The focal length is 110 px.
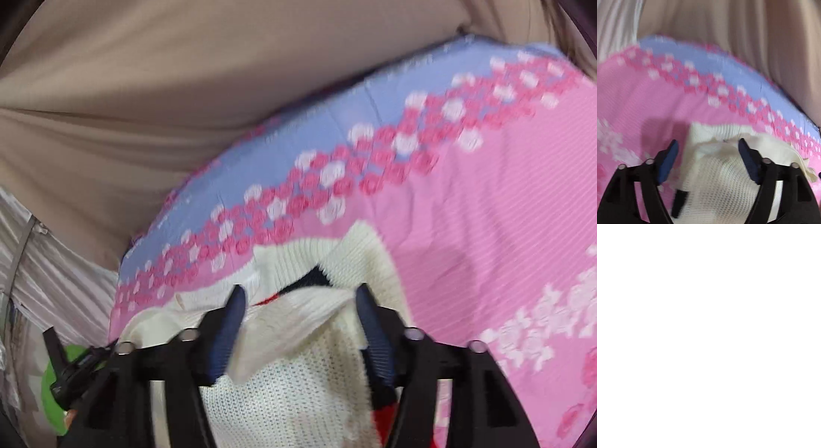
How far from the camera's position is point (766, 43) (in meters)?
0.351

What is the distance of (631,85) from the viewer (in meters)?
0.219

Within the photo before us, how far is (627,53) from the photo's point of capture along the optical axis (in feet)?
0.913

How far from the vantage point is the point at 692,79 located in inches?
11.67

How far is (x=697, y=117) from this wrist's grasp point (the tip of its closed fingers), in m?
0.111

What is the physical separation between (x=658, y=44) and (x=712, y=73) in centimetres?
28.8

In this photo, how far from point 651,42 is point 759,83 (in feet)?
1.711

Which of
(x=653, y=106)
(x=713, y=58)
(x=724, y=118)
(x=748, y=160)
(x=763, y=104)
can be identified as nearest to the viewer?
(x=748, y=160)

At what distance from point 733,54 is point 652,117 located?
494 mm

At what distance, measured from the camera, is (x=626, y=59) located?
26.1 cm

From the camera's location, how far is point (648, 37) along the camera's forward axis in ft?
1.216

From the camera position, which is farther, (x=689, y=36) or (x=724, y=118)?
(x=689, y=36)

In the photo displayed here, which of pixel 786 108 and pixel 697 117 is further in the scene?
pixel 786 108

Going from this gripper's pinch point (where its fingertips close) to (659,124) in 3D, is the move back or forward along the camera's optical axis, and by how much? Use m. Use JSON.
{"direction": "forward", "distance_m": 0.067}

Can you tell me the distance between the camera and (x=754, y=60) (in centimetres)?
45.6

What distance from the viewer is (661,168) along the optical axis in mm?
69

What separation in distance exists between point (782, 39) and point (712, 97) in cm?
40.5

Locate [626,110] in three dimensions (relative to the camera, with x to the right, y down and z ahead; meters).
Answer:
(-0.182, -0.003, 0.183)

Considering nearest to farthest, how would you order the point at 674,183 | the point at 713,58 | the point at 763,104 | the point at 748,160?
the point at 748,160 → the point at 674,183 → the point at 763,104 → the point at 713,58

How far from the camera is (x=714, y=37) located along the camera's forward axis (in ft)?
1.424

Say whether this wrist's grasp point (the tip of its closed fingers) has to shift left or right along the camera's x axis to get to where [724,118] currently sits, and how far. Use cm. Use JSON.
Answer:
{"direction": "right", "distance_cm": 4.0}

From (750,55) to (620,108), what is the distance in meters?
0.561

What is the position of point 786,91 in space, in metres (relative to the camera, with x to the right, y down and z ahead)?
(0.438, -0.119, 0.472)

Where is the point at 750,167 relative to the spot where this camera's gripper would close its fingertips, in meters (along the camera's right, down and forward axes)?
(0.040, 0.015, -0.047)

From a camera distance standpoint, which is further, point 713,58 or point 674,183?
point 713,58

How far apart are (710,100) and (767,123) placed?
0.199 m

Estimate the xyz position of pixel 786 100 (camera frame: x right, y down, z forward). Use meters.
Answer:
(0.427, -0.063, 0.464)
